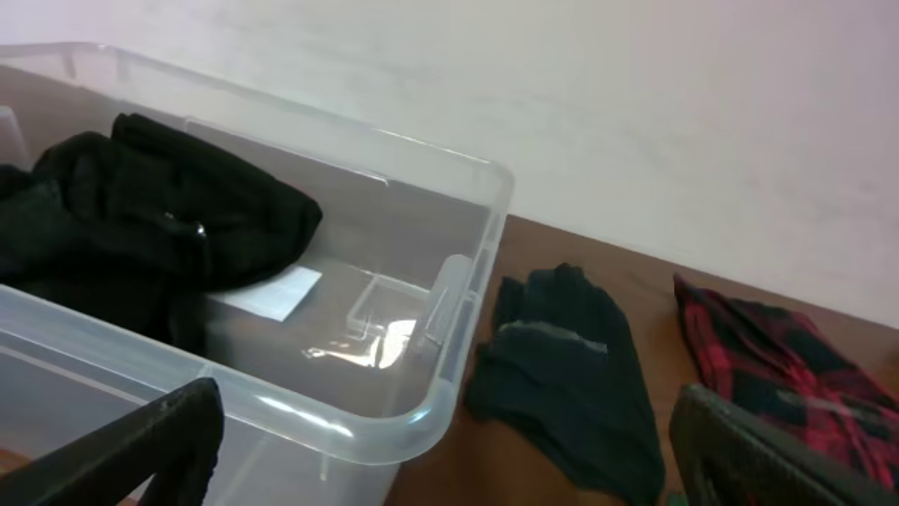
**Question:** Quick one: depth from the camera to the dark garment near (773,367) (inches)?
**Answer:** 15.2

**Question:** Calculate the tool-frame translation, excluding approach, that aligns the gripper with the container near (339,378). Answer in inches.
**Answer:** 2.9 to the left, 5.3 down

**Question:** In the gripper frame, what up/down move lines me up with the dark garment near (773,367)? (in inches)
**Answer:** 7.1 down

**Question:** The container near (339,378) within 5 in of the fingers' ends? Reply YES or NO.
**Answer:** NO

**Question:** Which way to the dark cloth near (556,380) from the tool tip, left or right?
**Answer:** right

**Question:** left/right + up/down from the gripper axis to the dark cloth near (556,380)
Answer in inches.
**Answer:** 3.0 to the right, 5.5 down

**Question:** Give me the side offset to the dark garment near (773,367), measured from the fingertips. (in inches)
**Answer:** 11.0 to the right

